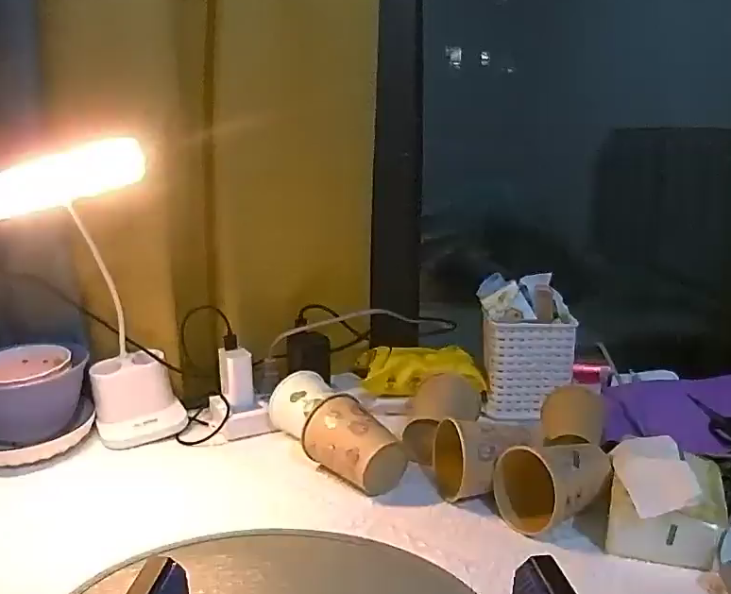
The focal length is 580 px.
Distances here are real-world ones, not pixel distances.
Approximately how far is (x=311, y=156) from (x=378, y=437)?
31.4 cm

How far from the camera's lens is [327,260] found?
0.668 meters

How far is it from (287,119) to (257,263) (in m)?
0.166

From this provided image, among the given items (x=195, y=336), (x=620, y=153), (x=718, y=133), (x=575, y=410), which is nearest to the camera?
(x=575, y=410)

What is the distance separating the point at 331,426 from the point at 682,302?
2.633 feet

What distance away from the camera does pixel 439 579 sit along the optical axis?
370mm

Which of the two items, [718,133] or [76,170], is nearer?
[76,170]

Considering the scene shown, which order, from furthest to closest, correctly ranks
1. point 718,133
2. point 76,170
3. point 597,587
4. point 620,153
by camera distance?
point 718,133 > point 620,153 > point 76,170 > point 597,587

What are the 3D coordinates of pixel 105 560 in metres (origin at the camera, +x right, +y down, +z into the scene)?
(-0.202, 0.195, 0.380)

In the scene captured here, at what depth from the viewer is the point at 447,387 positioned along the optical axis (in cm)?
57.5

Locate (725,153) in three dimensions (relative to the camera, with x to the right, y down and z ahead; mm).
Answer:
(700, -316, 967)

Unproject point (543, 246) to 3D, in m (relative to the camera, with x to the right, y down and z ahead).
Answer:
(0.265, -0.083, 0.846)

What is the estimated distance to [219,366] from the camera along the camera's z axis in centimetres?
63.7

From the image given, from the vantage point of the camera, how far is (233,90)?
586 millimetres

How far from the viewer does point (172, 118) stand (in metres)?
0.578

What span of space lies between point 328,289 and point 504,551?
1.223 ft

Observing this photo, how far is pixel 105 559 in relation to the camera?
38.2cm

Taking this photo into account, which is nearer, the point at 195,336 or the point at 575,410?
the point at 575,410

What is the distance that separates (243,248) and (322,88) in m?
0.198

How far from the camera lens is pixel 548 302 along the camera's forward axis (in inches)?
25.04

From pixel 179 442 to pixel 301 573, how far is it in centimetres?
26.4

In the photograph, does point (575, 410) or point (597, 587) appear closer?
point (597, 587)

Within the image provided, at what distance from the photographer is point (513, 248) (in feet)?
2.714
